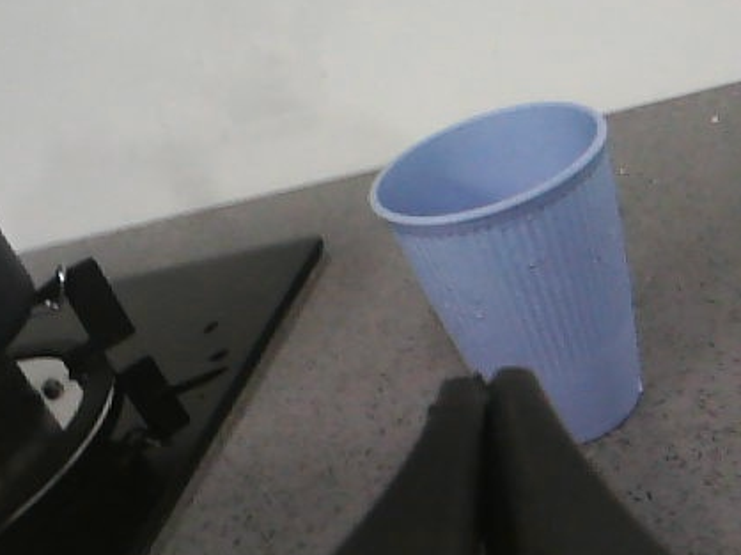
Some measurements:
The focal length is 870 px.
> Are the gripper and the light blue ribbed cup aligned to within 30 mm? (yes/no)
yes
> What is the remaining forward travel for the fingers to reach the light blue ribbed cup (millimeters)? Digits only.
136
